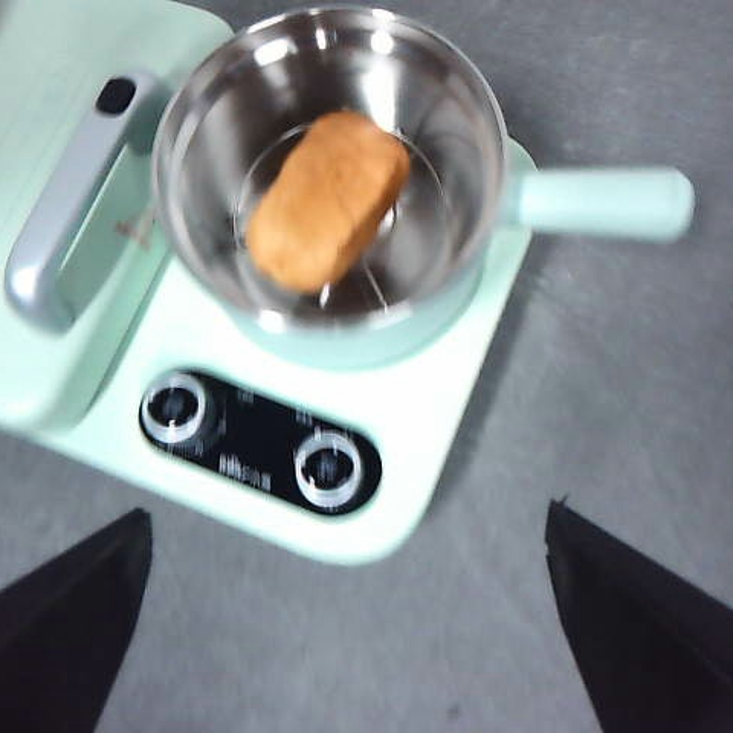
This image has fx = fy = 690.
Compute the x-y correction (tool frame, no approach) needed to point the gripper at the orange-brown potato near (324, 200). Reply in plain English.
Needs 1.1cm to the left and 3.0cm up to point at the orange-brown potato near (324, 200).
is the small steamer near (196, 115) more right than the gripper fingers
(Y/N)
N
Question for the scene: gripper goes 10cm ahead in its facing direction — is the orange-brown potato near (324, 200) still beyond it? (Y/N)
Y
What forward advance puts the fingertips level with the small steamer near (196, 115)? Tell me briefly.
Still 21.8cm.
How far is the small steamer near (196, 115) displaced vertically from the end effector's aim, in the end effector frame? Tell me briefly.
6.4cm up.
